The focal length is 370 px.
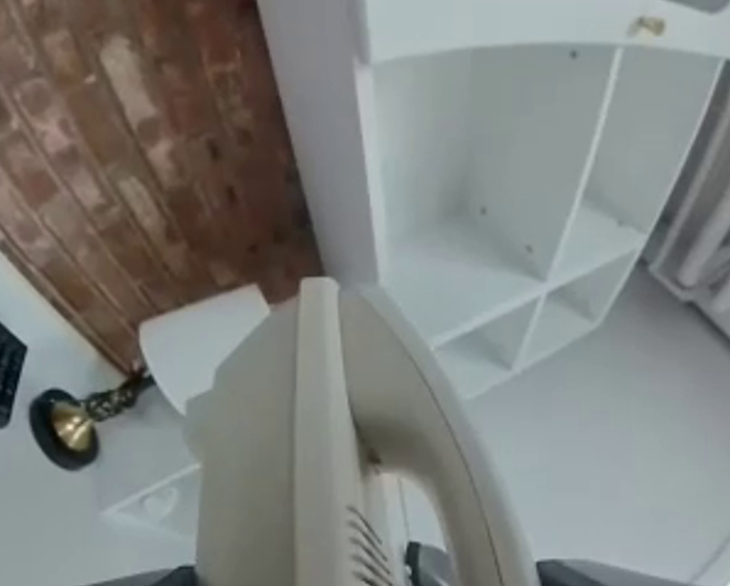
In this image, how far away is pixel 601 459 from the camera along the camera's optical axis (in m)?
0.939

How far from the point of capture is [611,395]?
1.081 metres

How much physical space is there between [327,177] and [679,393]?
4.524 feet

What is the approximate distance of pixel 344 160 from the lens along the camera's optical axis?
0.373 meters

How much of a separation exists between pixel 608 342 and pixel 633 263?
0.618 meters

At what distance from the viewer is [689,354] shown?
1.163m

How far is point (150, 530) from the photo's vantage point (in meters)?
0.516

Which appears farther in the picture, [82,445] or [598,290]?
[598,290]

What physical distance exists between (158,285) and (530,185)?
25.10 inches

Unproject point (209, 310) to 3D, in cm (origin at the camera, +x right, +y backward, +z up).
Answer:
(-20.4, -47.2, -1.7)

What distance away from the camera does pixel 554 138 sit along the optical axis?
1.628 feet

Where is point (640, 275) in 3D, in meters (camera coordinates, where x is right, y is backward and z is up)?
(1.205, -1.461, 0.132)

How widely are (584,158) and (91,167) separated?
656 mm

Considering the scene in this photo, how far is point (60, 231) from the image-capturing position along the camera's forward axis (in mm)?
477

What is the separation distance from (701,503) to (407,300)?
1154 millimetres

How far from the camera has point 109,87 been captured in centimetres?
41.7

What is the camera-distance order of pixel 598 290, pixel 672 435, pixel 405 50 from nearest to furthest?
pixel 405 50 → pixel 598 290 → pixel 672 435

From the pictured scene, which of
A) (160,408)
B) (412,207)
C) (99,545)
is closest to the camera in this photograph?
(99,545)

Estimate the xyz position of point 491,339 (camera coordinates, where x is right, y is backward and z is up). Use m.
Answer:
(0.300, -0.857, -0.103)

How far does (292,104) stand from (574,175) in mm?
378

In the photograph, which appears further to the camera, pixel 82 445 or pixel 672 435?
pixel 672 435

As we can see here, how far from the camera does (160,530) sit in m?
0.541
